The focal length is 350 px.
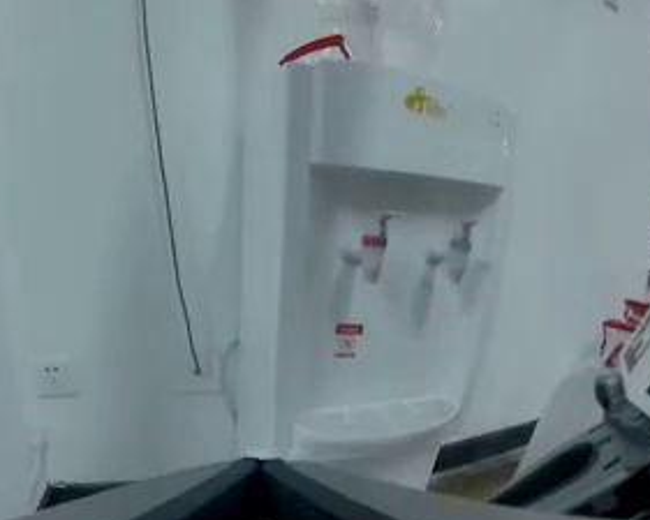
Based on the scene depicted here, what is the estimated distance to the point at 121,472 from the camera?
23.00 inches

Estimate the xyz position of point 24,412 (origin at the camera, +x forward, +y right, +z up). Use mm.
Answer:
(483, -578, -298)

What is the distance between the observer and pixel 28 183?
440mm

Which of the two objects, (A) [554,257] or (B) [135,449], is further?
(A) [554,257]

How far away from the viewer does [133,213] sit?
1.692 feet

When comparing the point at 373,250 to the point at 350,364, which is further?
the point at 350,364

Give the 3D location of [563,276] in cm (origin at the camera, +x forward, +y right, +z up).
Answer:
(94.4, 68.0, -3.5)

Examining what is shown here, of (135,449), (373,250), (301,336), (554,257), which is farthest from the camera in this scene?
(554,257)

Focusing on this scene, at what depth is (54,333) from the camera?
495 millimetres

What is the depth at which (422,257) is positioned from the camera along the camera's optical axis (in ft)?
1.419

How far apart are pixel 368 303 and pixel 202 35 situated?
0.499m

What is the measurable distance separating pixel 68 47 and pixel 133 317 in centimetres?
48.0

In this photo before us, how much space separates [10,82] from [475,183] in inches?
27.64

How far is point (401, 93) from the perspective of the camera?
347mm

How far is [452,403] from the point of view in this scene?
46.5 cm

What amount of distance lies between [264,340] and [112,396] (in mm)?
403

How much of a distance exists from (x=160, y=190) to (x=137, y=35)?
10.44 inches

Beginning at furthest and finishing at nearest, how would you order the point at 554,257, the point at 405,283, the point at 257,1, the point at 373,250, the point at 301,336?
the point at 554,257 → the point at 257,1 → the point at 405,283 → the point at 301,336 → the point at 373,250

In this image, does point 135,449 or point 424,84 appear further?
point 135,449

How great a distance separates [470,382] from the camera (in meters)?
0.470

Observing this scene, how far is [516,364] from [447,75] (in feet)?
2.493

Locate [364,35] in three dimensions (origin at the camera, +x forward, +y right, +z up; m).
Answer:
(0.600, 0.085, 0.408)

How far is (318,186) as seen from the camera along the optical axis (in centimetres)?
34.7
